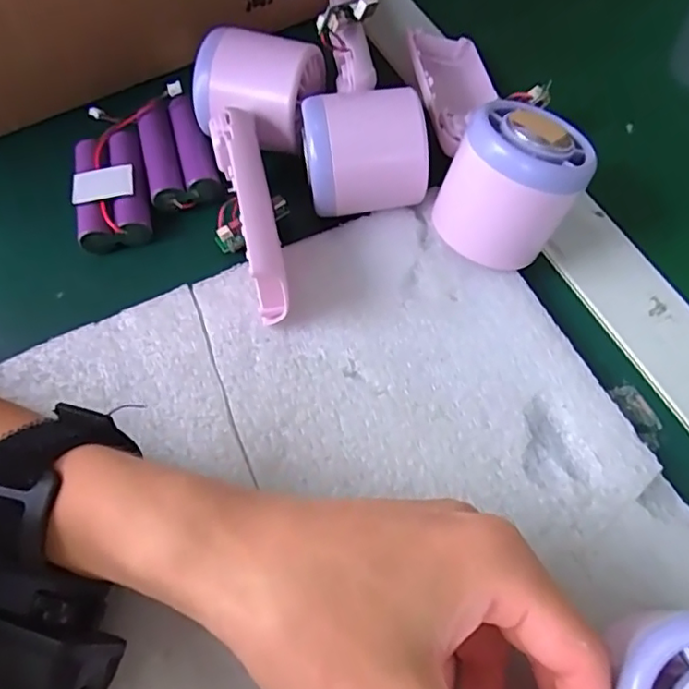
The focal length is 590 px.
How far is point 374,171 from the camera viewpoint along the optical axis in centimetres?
29.3

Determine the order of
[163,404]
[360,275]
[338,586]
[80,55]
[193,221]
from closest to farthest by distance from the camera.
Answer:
1. [338,586]
2. [163,404]
3. [360,275]
4. [193,221]
5. [80,55]

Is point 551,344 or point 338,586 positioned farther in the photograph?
point 551,344

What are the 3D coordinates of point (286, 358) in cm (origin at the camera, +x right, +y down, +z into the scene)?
(-2.6, 0.6, 26.3)

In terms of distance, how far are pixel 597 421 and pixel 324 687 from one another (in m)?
0.155

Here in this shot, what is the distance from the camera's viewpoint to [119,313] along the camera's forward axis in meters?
0.279

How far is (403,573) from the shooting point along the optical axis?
15.5 cm

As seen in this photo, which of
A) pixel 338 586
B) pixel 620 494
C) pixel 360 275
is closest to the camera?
pixel 338 586

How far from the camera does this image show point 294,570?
153 millimetres

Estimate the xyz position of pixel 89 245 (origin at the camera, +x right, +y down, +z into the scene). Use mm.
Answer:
(-129, -50, 301)

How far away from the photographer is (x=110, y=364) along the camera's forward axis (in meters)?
0.265

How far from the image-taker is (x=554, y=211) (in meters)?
0.254

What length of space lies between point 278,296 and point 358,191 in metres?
0.077

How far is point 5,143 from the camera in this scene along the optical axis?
344 mm

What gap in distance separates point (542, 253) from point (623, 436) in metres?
0.094

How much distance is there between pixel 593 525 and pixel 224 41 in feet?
0.910

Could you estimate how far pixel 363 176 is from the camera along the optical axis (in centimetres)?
29.3

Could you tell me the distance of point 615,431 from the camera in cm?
24.0

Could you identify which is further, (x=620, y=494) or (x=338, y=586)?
(x=620, y=494)

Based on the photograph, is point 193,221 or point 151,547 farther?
point 193,221

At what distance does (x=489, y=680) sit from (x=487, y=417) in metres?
0.096

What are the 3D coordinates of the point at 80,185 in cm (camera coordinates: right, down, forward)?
(-13.5, -8.1, 30.3)

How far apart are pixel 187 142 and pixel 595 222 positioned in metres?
0.222
